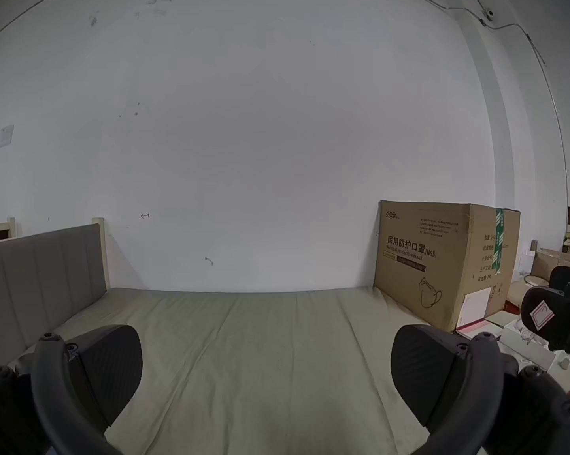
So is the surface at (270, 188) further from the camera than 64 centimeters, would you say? Yes
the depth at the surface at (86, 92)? 80.4 centimeters
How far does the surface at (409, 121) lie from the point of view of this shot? 121.4 centimeters
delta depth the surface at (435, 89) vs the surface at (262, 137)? 17.0 centimeters
